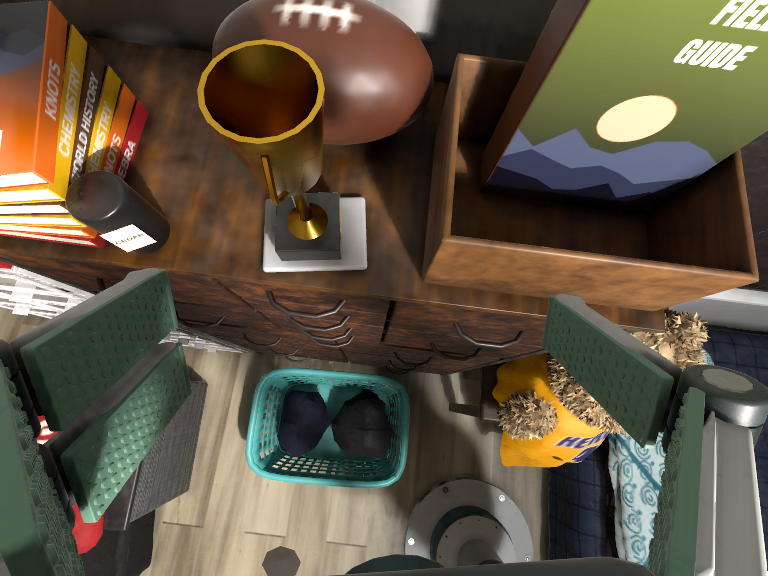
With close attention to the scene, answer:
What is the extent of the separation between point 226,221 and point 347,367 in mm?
1471

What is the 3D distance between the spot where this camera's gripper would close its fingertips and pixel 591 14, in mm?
276

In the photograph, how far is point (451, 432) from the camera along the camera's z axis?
183.3cm

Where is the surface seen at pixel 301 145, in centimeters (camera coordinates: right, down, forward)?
(-5.7, -9.9, 26.8)

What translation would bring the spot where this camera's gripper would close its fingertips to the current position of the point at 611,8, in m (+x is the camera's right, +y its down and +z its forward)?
(0.163, -0.209, 0.090)

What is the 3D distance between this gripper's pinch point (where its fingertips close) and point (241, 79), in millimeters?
223

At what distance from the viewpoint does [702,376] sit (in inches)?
4.34

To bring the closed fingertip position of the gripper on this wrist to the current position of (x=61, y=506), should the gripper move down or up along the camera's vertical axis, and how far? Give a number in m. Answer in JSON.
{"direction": "down", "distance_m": 0.040}

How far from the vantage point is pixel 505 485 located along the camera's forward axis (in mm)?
1781

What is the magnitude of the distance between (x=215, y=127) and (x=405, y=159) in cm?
32.8

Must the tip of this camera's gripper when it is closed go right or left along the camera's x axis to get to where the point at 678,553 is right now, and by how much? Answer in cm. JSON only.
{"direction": "right", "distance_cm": 5.6}

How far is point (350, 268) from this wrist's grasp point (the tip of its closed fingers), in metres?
0.312

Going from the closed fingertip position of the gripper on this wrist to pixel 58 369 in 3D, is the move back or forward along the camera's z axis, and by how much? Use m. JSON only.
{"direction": "back", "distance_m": 0.071}

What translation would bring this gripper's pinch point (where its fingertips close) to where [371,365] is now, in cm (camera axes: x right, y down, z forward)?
(-5.0, 34.0, 160.8)

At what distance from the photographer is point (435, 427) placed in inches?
72.28

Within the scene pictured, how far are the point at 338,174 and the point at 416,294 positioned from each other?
0.197 metres

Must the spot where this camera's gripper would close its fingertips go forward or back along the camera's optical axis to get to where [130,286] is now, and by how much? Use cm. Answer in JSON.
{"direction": "back", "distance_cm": 3.6}

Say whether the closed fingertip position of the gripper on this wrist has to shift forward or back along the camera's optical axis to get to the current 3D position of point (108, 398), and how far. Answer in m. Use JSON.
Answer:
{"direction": "back", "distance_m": 0.043}

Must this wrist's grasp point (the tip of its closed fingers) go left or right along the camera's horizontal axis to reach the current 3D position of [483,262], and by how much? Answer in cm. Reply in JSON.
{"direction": "right", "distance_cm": 11.0}

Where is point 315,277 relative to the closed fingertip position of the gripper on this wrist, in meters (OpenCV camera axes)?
(-0.079, -0.031, 0.312)
